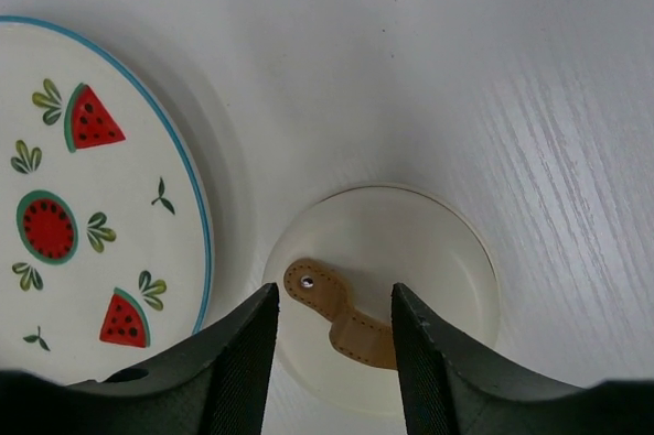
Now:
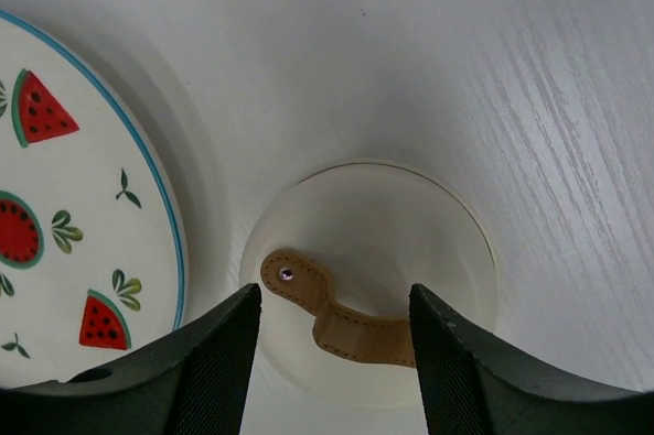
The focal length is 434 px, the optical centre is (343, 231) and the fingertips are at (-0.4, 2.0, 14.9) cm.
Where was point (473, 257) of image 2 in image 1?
[478, 277]
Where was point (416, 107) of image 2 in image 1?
[432, 139]
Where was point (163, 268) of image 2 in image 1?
[190, 271]
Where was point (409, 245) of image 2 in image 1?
[421, 261]
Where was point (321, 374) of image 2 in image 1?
[333, 378]
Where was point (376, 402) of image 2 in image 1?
[383, 408]
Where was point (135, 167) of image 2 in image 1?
[173, 177]
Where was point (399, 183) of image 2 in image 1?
[414, 205]
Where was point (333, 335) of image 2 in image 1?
[348, 339]
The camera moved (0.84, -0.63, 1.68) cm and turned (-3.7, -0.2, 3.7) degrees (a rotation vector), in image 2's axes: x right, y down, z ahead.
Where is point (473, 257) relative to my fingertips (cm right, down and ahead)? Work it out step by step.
Match in image 1: (478, 277)
Lens distortion: small
With the camera's turn undone = (478, 277) rotated by (3.7, 0.2, -3.7) degrees = (481, 240)
Shift in y = 240 − 257 = -17 px
Pixels from centre = 240 − 231 = 9 px
Depth = (focal length × move down − pixels from centre × move ahead) ÷ shift = (434 × (-0.63) − 9 × 1.68) ÷ (-17) = (-273.42 − 15.12) ÷ (-17) = -288.54 ÷ (-17) = 17.0 cm
Right of the camera = (x − centre x) × depth ÷ focal length = (473 − 343) × 17.0 ÷ 434 = 5.1 cm
Down from the camera = (y − centre y) × depth ÷ focal length = (257 − 231) × 17.0 ÷ 434 = 1.0 cm
From the fingertips = (right, down, depth) − fingertips = (5.1, 1.0, 17.0) − (-0.4, 2.0, 14.9) = (5.5, -1.0, 2.1) cm
Would closing now pinch that exact spot? no
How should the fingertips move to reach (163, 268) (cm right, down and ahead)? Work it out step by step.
Match in image 1: (190, 271)
Lens distortion: small
With the camera's turn undone = (190, 271) rotated by (3.7, 0.2, -3.7) degrees = (194, 253)
Shift in x = 194 − 163 = 31 px
Pixels from centre = 194 − 343 = -149 px
Depth = (focal length × move right − pixels from centre × move ahead) ÷ shift = (434 × 0.84 − (-149) × 1.68) ÷ 31 = (364.56 − (-250.32)) ÷ 31 = 614.88 ÷ 31 = 19.8 cm
Right of the camera = (x − centre x) × depth ÷ focal length = (163 − 343) × 19.8 ÷ 434 = -8.2 cm
Down from the camera = (y − centre y) × depth ÷ focal length = (268 − 231) × 19.8 ÷ 434 = 1.7 cm
From the fingertips = (right, down, depth) − fingertips = (-8.2, 1.7, 19.8) − (-0.4, 2.0, 14.9) = (-7.8, -0.3, 4.9) cm
Would closing now pinch that exact spot? no
